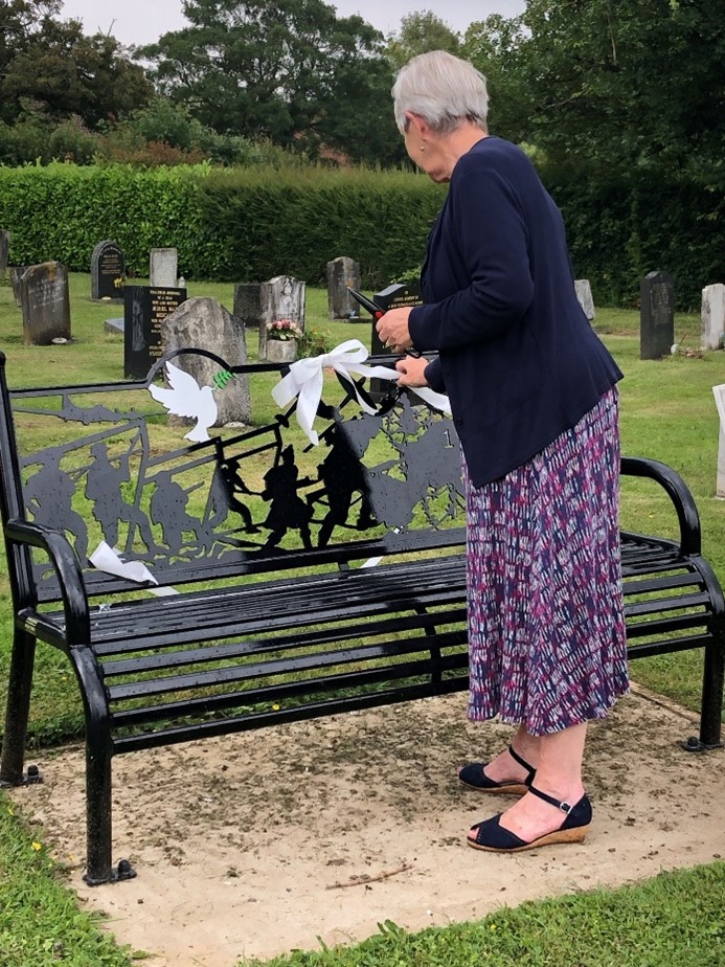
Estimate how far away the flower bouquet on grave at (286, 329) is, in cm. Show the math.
Endpoints: (266, 331), (302, 331)
Physical span: about 35.5 cm
Span in pixels = 302 - 266 = 36 px
Focal length: about 1240 px
Depth = focal length * physical span / span in pixels = 1240 * 35.5 / 36 = 1222.8 cm
